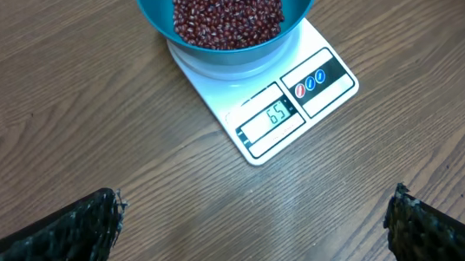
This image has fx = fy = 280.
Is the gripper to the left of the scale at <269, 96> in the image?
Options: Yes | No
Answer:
Yes
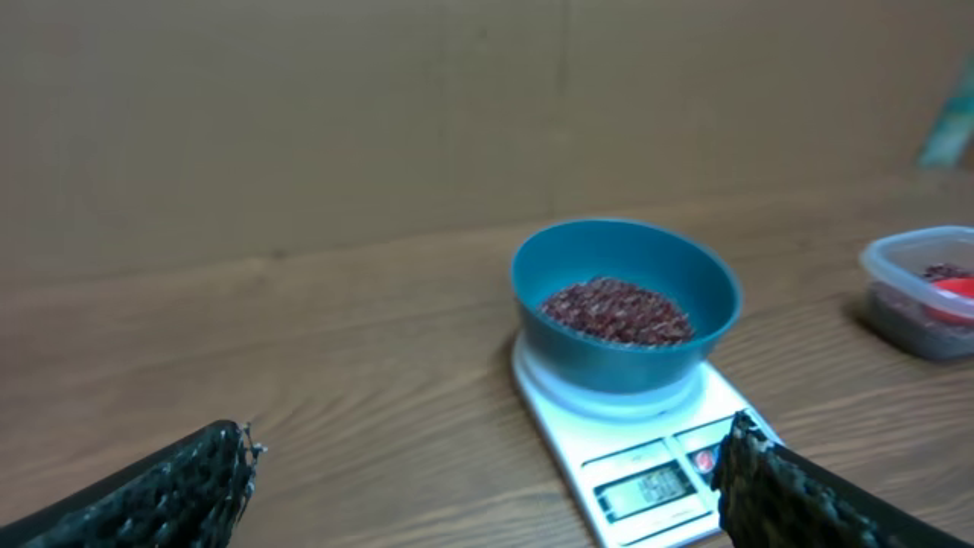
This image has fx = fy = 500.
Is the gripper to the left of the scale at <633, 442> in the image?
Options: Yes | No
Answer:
Yes
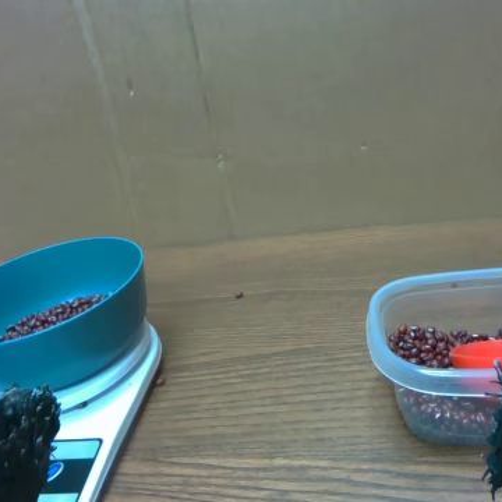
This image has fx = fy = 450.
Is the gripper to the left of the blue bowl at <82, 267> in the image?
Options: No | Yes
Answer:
No
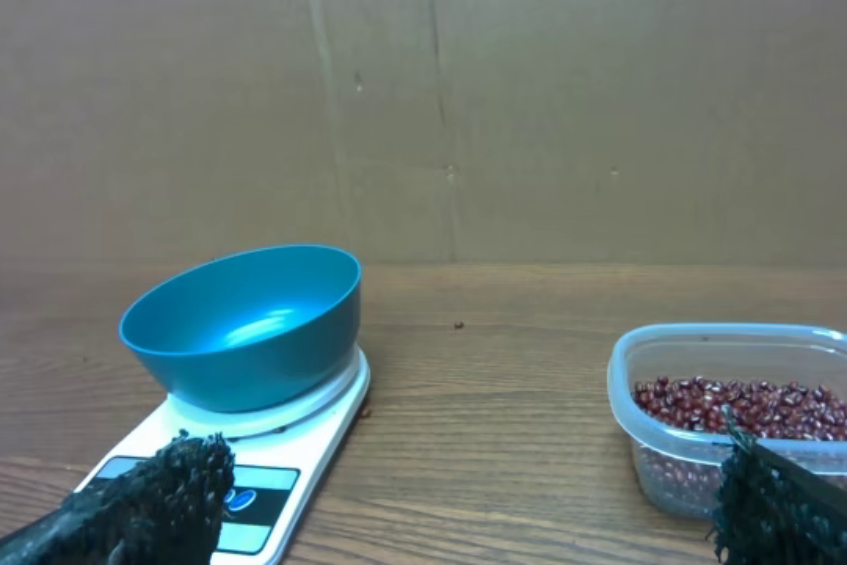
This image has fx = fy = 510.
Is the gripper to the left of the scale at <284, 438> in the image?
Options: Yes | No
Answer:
No
